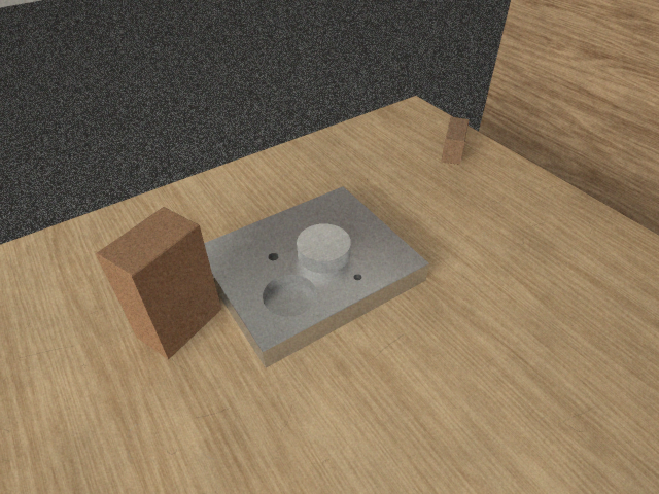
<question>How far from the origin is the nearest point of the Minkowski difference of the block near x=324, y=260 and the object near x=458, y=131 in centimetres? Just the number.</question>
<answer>15</answer>
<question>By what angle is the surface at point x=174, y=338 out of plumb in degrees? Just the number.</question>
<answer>0</answer>
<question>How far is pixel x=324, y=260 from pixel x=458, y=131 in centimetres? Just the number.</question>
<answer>27</answer>
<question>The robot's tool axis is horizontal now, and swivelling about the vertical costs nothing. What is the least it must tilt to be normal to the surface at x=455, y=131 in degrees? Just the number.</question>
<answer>90</answer>
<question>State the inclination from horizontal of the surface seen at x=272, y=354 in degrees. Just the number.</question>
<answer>90</answer>
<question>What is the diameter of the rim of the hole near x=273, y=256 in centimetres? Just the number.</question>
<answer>1</answer>
